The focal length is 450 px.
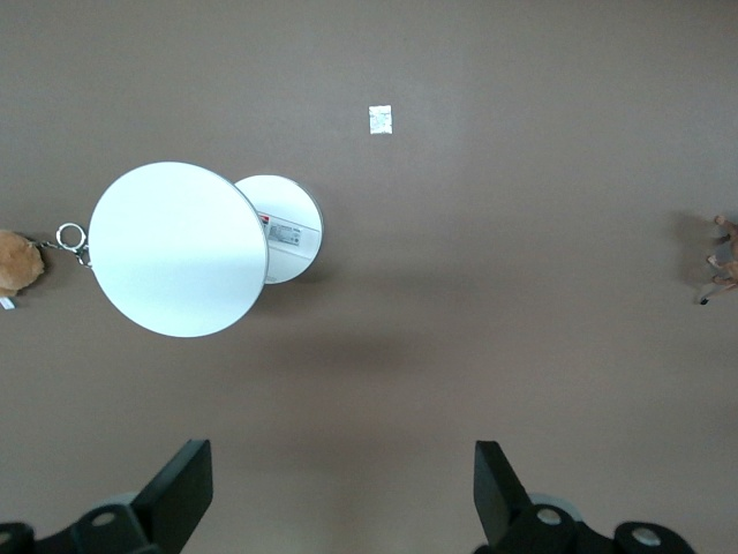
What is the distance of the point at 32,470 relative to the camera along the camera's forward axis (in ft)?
1.82

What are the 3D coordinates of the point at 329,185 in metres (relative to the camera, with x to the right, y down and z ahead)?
(-0.049, -0.109, 0.505)

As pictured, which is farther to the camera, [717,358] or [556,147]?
[717,358]

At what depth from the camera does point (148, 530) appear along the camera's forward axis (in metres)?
0.11

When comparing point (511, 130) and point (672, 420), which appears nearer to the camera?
point (511, 130)

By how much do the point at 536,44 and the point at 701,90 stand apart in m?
0.20

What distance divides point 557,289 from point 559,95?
0.737ft

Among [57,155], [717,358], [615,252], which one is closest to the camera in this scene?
[57,155]

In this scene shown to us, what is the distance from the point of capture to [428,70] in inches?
19.10

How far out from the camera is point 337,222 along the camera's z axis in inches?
20.27

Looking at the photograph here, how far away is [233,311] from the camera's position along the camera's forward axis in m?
0.30

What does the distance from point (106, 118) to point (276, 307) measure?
273 millimetres

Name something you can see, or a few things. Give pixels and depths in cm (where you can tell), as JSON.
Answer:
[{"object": "lion statue", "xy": [732, 264]}, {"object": "round disc", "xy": [175, 248], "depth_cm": 29.2}]

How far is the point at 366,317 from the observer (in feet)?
1.77

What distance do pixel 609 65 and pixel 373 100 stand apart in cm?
26.8

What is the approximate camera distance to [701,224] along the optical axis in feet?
1.78

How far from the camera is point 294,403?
0.56 meters

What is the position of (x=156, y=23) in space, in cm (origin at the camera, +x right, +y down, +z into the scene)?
(-22.4, -26.8, 45.9)
